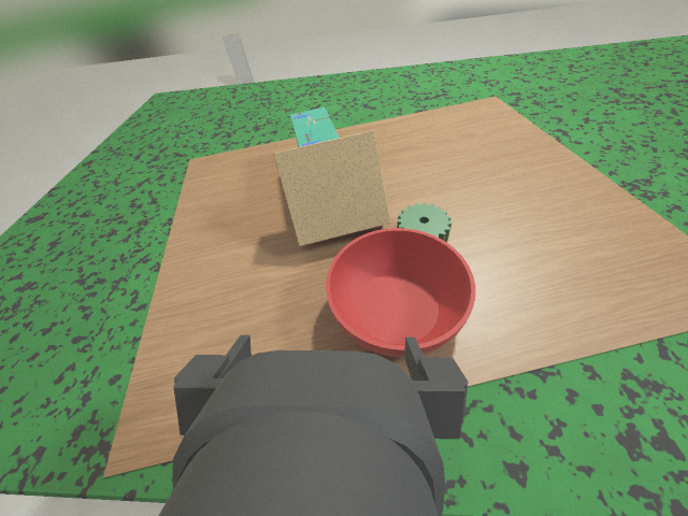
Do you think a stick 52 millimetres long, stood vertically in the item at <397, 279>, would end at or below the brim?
No.

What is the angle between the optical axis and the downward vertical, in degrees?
Approximately 40 deg.

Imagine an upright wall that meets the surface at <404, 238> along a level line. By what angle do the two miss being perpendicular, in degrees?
Approximately 84 deg.

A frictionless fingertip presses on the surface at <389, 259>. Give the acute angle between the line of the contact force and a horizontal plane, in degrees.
Approximately 38 deg.

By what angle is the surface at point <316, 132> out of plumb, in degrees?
Approximately 90 deg.

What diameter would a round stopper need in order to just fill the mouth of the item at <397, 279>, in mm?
Approximately 101 millimetres.

